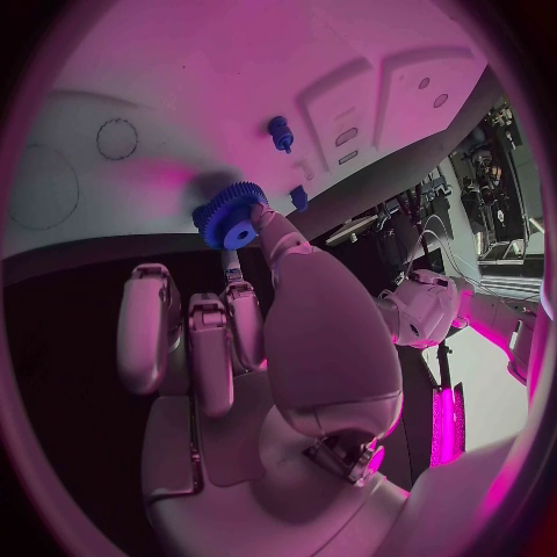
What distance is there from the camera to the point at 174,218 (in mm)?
137

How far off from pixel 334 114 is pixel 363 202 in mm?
410

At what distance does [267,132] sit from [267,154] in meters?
0.02

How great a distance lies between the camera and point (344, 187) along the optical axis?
0.26 metres

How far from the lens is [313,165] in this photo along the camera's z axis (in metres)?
0.16

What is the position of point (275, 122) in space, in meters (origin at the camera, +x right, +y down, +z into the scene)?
(0.001, -0.087, 0.089)

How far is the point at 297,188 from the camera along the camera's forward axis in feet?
0.65

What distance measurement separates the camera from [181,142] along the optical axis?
0.239 ft

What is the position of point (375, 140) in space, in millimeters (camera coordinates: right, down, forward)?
(117, -127, 131)

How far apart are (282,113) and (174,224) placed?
136 millimetres

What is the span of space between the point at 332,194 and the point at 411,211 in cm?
62.0

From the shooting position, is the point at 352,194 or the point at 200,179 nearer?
the point at 200,179

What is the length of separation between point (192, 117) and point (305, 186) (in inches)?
6.67

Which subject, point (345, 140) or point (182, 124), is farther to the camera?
point (345, 140)

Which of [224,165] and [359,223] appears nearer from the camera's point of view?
[224,165]

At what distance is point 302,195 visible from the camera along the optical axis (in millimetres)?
196

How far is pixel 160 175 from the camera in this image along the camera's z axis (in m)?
0.09

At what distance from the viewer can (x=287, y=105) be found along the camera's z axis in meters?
0.08

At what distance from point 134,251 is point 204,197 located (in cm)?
11.0

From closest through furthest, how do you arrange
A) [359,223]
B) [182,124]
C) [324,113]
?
[182,124]
[324,113]
[359,223]

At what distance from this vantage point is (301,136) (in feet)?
0.37

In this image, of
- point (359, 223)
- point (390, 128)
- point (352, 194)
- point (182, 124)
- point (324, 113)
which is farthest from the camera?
point (359, 223)

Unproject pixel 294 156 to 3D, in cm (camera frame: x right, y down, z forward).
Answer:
(2.0, -9.5, 13.5)
